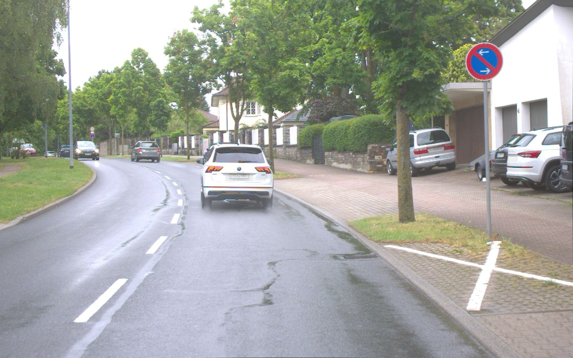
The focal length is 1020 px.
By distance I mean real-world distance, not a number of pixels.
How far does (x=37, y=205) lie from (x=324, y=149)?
34.6 meters

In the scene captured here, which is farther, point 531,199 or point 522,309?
point 531,199

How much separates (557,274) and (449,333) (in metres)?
3.42

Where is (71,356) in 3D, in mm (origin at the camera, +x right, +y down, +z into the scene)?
(-1551, 1311, 7442)

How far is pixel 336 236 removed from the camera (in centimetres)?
1749

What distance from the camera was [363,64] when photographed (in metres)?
59.2

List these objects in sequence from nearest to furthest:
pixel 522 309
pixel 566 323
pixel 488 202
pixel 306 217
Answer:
1. pixel 566 323
2. pixel 522 309
3. pixel 306 217
4. pixel 488 202

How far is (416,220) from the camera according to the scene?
61.5ft

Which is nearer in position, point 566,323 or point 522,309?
point 566,323

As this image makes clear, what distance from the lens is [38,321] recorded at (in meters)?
9.08

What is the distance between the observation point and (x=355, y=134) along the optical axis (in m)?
48.8

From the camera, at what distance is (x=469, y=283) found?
1137cm

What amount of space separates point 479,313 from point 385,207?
14.3 m

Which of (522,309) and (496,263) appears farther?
(496,263)

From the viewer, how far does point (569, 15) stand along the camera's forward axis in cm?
3134

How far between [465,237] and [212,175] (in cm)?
1086

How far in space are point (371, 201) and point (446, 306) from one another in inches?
621

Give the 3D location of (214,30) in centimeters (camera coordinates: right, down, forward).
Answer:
(-379, -782, 5550)

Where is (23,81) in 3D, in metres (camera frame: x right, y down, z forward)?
(-16.85, -5.99, 65.93)

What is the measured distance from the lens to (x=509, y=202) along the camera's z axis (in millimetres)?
23203

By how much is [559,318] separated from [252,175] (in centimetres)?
1637

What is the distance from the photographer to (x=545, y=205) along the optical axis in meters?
21.7

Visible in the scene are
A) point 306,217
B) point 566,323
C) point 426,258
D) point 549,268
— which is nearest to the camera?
point 566,323
